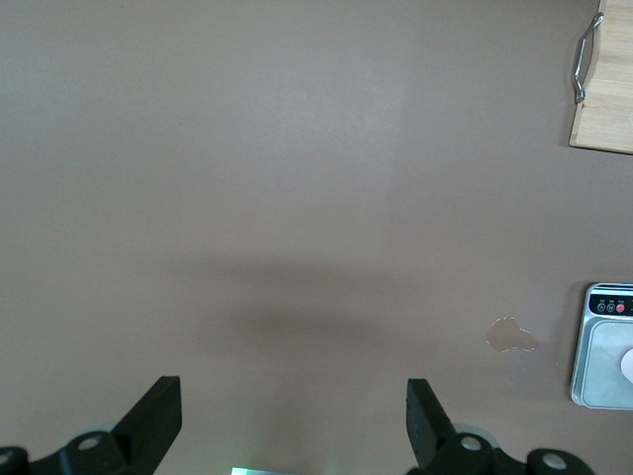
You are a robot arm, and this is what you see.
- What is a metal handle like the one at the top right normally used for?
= Gripping to lift or pull
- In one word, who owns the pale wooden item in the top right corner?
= Unknown; the photo can't show that.
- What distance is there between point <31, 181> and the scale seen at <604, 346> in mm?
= 902
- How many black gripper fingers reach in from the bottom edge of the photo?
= There are two black gripper fingers.
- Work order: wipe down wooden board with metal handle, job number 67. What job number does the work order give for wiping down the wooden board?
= Job number 67
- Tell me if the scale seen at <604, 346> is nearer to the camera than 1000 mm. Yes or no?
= yes
